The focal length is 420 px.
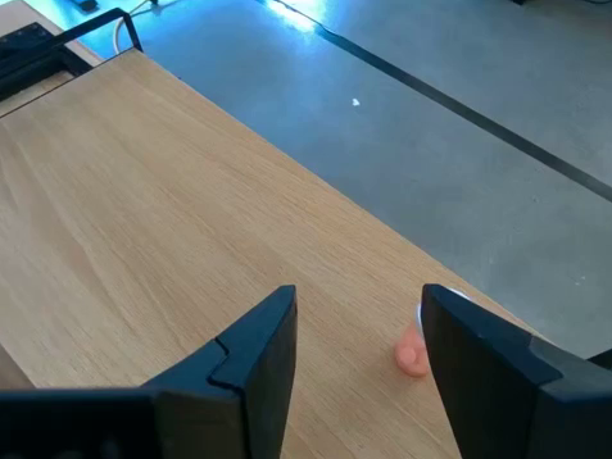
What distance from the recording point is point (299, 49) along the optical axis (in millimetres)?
1932

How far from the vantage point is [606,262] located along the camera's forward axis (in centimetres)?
137.0

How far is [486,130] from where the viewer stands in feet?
5.544

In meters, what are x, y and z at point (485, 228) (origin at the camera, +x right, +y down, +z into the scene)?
(0.631, -0.002, 1.425)

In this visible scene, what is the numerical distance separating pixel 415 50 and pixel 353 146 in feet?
2.359

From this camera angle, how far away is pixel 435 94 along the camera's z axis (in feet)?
5.900

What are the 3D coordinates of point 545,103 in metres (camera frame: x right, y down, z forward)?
(1.076, -0.566, 1.800)

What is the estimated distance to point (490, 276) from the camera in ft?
4.346

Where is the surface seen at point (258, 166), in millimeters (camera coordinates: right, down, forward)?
(-33, -44, 291)

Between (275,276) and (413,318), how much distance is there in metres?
0.084

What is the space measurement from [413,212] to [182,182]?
49.58 inches

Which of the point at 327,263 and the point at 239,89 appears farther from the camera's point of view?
the point at 239,89

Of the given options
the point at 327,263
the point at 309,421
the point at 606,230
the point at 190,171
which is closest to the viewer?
the point at 309,421

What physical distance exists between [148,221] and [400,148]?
146.8 centimetres

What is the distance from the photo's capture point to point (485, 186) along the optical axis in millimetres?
1530

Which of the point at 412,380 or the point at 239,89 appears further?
the point at 239,89

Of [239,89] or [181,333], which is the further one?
[239,89]

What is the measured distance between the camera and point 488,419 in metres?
0.070

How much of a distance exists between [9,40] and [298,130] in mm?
1174

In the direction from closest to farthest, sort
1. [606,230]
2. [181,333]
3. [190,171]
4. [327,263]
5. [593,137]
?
[181,333], [327,263], [190,171], [606,230], [593,137]

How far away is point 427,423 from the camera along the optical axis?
0.207 metres

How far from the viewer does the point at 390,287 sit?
246 mm

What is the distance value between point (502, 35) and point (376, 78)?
784 millimetres
